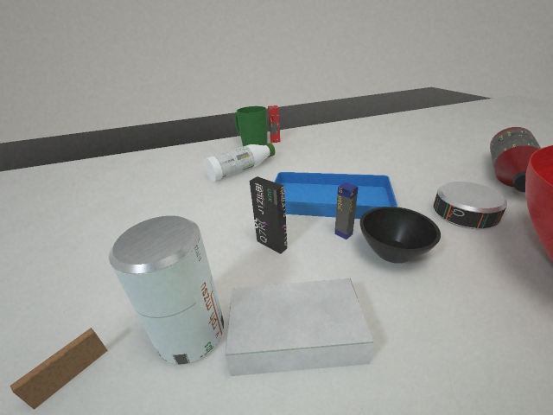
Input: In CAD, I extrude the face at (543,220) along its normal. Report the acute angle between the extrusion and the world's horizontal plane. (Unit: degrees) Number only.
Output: 23
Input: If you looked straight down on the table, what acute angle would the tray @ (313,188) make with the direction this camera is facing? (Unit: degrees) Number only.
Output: 76
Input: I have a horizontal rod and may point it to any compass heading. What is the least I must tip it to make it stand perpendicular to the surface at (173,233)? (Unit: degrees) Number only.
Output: 90
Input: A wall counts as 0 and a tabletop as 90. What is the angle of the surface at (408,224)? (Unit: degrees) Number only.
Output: 29
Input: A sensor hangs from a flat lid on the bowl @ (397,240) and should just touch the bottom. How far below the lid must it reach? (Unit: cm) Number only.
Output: 3.8
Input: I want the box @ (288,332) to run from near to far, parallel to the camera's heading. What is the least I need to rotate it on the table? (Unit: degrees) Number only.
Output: 89
